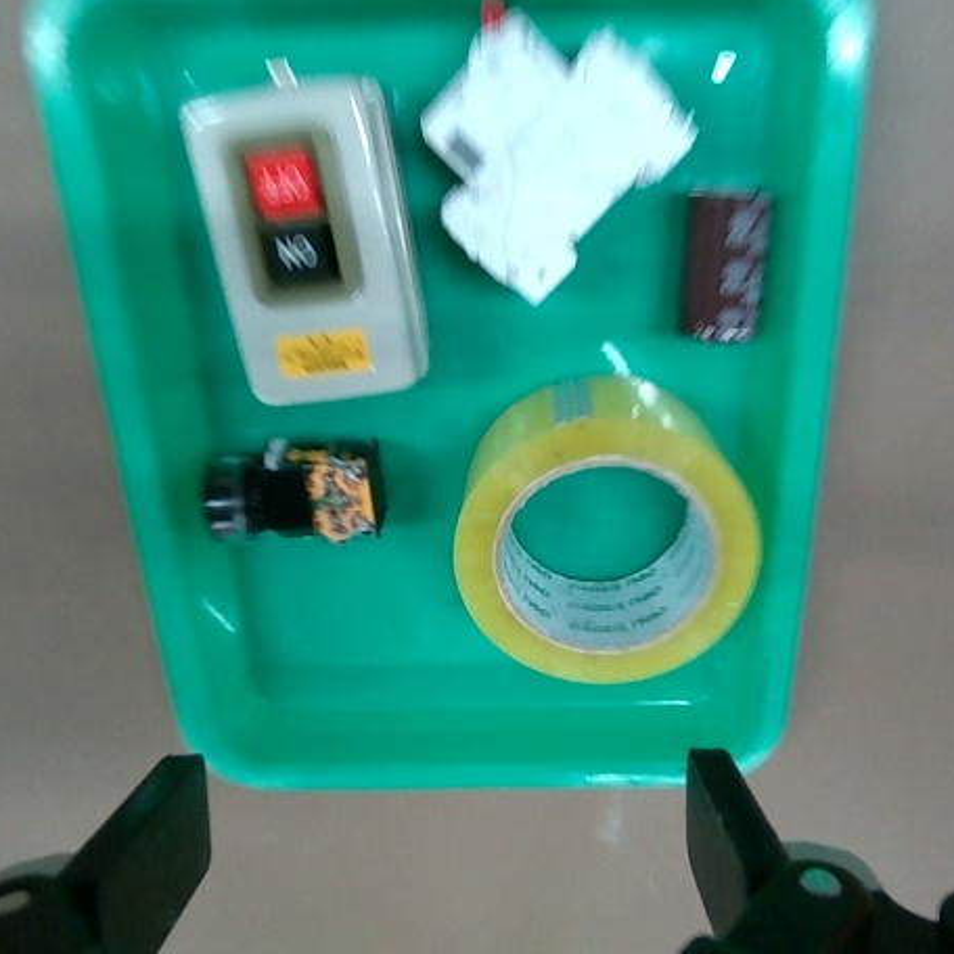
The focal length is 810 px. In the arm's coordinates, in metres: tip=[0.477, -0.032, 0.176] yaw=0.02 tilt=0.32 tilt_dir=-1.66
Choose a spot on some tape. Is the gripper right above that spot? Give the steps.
Tape: at (605, 417)
Spot straight below the gripper: (484, 494)
Error right in the picture ≈ 0.042 m
Error up in the picture ≈ 0.027 m
Picture right, in the arm's axes = (cos(yaw), sin(yaw)) = (cos(0.02), sin(0.02)) = (1.000, 0.020)
Picture up, in the arm's axes = (-sin(yaw), cos(yaw)) = (-0.020, 1.000)
Move = error right · picture right + error up · picture up = 0.042 · (1.000, 0.020) + 0.027 · (-0.020, 1.000) = (0.041, 0.028) m
Target = tip + move = (0.477, -0.032) + (0.041, 0.028) = (0.518, -0.004) m
Distance to move = √(0.041² + 0.028²) = 0.050 m
Lined up (within 0.02 m)? 0.050 ≥ 0.02, so no
